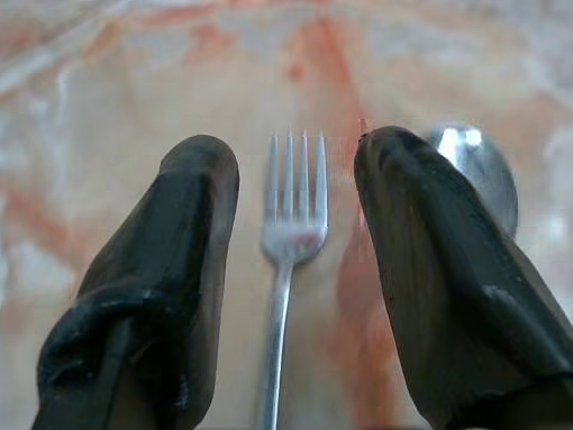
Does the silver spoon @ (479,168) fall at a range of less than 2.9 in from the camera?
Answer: nope
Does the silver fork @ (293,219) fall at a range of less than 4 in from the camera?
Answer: nope
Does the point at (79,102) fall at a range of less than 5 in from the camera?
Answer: nope
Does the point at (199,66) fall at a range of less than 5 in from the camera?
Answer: nope
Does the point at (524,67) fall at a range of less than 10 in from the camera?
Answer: yep
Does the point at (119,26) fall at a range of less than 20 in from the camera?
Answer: yep
